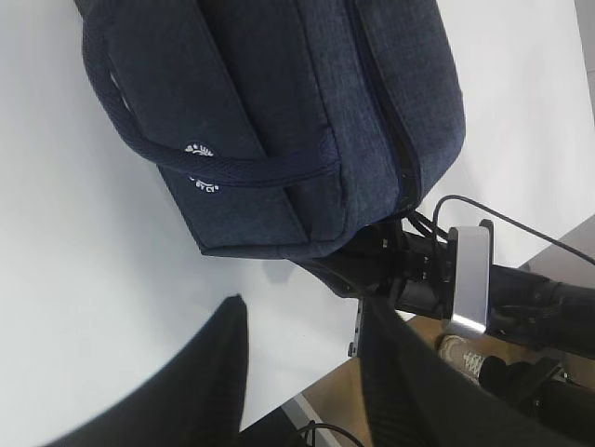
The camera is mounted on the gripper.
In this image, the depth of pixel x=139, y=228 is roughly 0.337 m.
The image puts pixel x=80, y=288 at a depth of 0.315 m.
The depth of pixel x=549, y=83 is 0.658 m.
